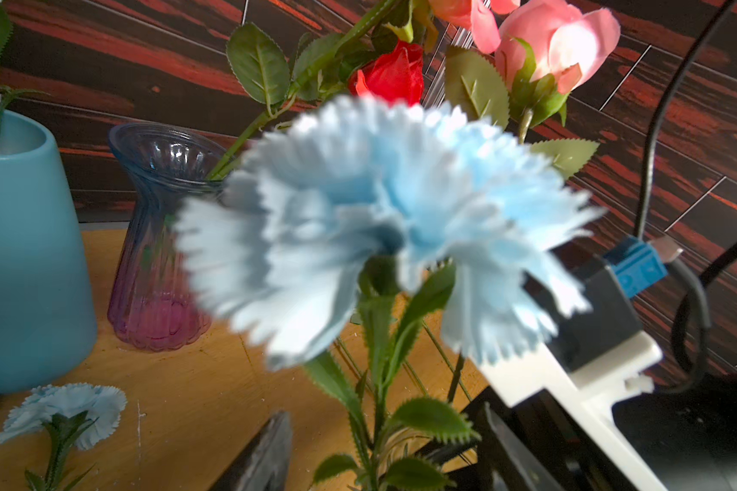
> If your gaze crosses the photo side to side and lands on the purple vase earlier than the red rose at [391, 79], which edge is it heading toward, right or left?
right
> If the purple vase and the red rose at [391, 79] got mixed up and traded places, where would the red rose at [391, 79] sit relative to the purple vase afterward, right or left?
left
> A robot ignoring depth compares the image sizes of the purple vase and the red rose at [391, 79]. Would it underestimate or overestimate the true size of the purple vase relative to the red rose at [391, 79]?
underestimate
